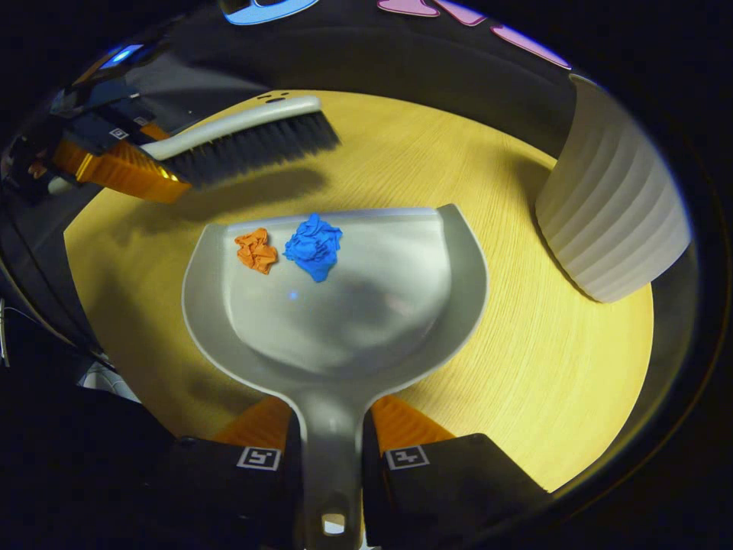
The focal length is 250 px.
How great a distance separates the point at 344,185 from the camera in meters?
0.236

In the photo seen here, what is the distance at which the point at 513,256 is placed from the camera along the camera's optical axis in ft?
0.649

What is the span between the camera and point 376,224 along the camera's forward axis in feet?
0.595

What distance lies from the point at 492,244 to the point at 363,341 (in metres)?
0.151

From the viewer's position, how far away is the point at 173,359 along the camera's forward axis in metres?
0.143

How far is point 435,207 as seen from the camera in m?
0.223

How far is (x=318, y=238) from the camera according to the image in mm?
172

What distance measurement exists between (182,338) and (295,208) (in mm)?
170

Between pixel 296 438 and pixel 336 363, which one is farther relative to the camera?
pixel 336 363

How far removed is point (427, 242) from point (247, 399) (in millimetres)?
186

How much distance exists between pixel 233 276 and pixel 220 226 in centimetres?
4.9

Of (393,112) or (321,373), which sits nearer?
(321,373)

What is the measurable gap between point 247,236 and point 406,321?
0.139 meters

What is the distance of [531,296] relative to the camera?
178 millimetres

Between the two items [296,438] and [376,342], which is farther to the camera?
[376,342]

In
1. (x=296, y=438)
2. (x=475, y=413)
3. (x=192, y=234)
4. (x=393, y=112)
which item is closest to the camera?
(x=296, y=438)

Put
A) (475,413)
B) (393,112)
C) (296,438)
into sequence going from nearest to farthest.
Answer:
(296,438) → (475,413) → (393,112)

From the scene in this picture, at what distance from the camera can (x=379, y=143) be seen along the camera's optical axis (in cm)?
28.6

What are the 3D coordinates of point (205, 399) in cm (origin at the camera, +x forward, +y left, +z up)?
(13.2, 11.7, -10.9)

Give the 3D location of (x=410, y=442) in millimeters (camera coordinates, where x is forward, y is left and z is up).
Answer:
(74, -21, -74)

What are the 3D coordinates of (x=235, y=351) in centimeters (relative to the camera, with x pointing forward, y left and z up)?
(13.2, 8.1, -5.5)

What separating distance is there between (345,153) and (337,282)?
8.05 inches

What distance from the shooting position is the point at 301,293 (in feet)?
0.543
